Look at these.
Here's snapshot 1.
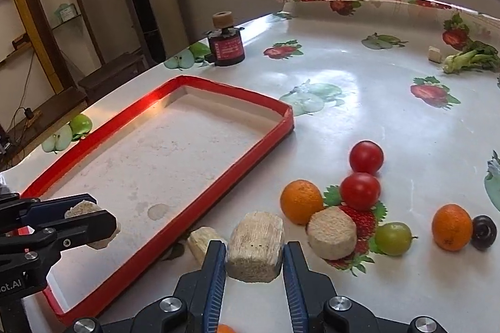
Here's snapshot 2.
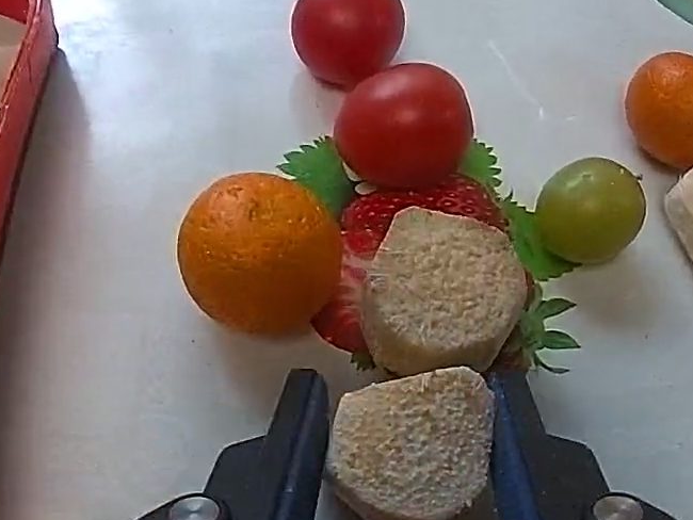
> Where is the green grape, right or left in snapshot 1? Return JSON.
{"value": "right"}
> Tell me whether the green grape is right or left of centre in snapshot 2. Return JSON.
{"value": "right"}
